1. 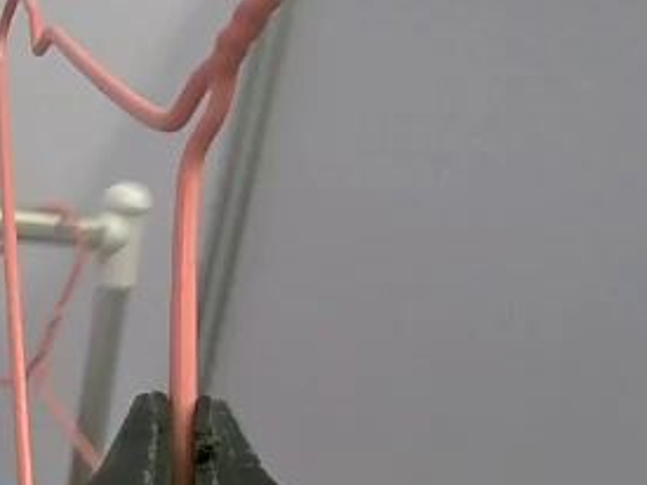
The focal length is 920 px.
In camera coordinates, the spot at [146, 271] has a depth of 919mm.
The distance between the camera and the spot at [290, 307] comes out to 964mm.
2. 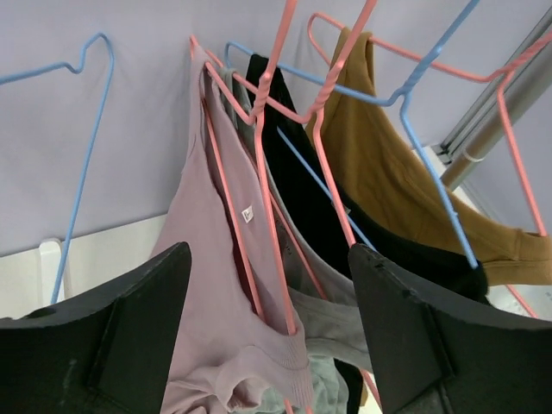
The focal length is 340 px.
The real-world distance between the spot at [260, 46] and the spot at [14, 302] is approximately 520mm.
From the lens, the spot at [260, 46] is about 392mm away.
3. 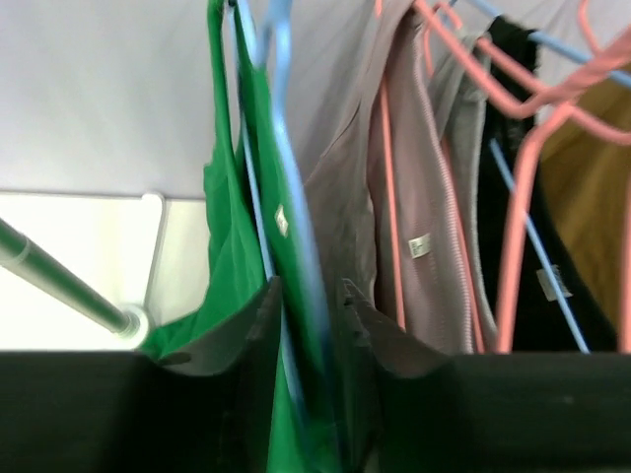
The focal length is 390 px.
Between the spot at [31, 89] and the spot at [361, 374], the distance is 441mm.
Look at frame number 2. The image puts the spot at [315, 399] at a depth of 453mm.
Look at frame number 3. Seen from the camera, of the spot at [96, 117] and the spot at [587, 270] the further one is the spot at [96, 117].
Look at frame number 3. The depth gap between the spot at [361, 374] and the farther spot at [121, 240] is 443mm.
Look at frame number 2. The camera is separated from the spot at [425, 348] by 79mm.
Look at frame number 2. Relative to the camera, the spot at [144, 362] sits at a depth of 97mm.
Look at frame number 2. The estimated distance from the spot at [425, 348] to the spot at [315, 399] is 437mm.
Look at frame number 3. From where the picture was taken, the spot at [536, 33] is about 211mm away.
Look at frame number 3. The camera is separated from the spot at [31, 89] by 368mm.
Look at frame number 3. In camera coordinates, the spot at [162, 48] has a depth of 327mm.
